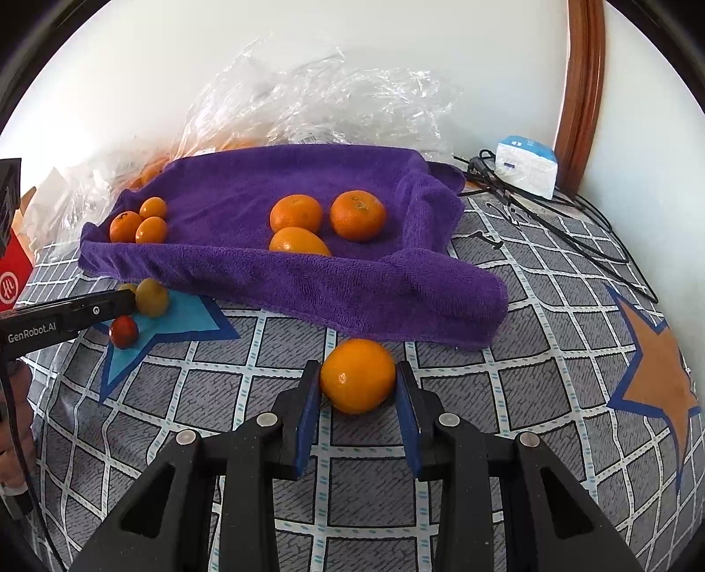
- Before I do anything, I need to know how wide the orange is. Give it in centimeters.
= 3.2
- Between the orange at (x=358, y=374) and the purple towel at (x=273, y=185), how far is it? Give it in centimeters.
= 24.9
- Depth to the orange, please. Give it in centimeters.
= 10.4
- i need the depth for the purple towel
Give it in centimeters.
= 27.3
